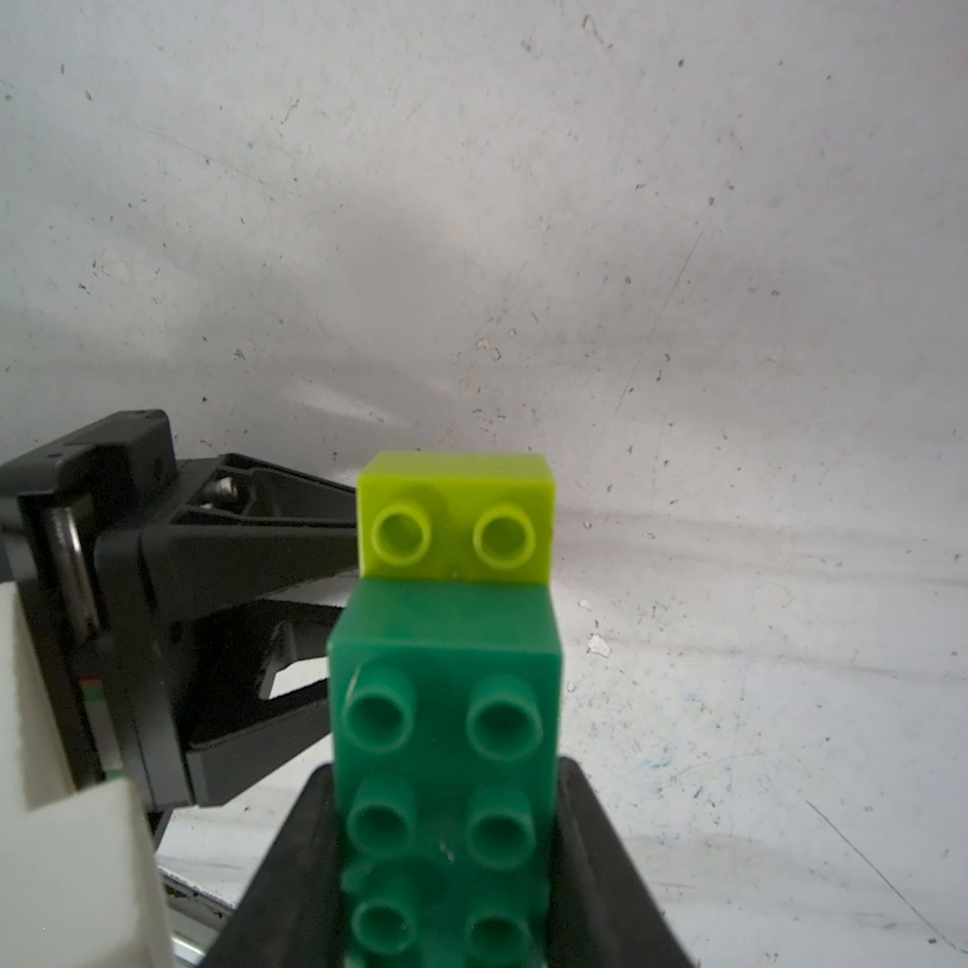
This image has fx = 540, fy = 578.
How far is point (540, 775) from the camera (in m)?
0.075
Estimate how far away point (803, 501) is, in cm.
16.7
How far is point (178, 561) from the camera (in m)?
0.117
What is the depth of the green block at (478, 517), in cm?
8.4
